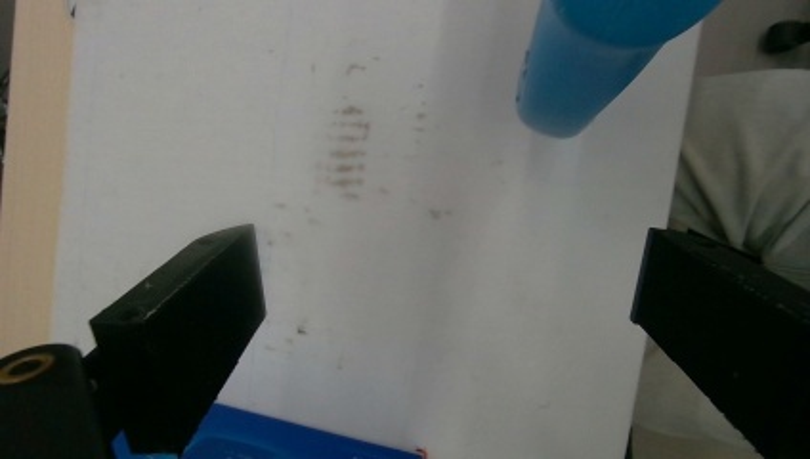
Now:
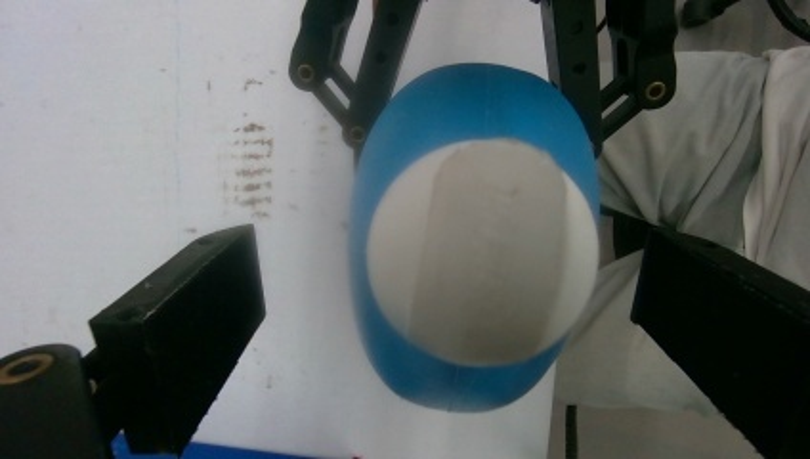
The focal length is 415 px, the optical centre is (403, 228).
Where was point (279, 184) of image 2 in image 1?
[372, 167]
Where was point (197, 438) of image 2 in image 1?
[264, 412]
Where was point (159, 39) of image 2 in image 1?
[270, 21]
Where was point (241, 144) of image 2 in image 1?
[338, 126]
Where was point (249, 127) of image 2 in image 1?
[347, 109]
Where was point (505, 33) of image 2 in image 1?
hidden
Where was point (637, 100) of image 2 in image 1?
moved
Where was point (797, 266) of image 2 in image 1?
out of view
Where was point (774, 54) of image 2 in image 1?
out of view
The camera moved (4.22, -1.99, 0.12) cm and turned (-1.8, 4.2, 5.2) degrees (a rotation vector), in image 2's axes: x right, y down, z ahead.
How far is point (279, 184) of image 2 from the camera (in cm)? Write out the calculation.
Match in image 1: (372, 167)
Lens distortion: small
With the camera's turn undone = (372, 167) rotated by (1.8, -4.2, -5.2) degrees = (335, 158)
Disparity in x = 335 - 279 = 56 px
Pixels from centre = 335 - 403 = -68 px
Depth = (focal length * move right - pixels from centre * move ahead) / disparity = (415 * 4.22 - (-68) * 0.12) / 56 = (1751.3 - (-8.16)) / 56 = 1759.46 / 56 = 31.4 cm
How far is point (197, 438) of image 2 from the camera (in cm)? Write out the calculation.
Match in image 1: (264, 412)
Lens distortion: small
With the camera's turn undone = (264, 412) rotated by (1.8, -4.2, -5.2) degrees = (249, 414)
Disparity in x = 249 - 197 = 52 px
Pixels from centre = 249 - 403 = -154 px
Depth = (focal length * move right - pixels from centre * move ahead) / disparity = (415 * 4.22 - (-154) * 0.12) / 52 = (1751.3 - (-18.48)) / 52 = 1769.78 / 52 = 34.0 cm
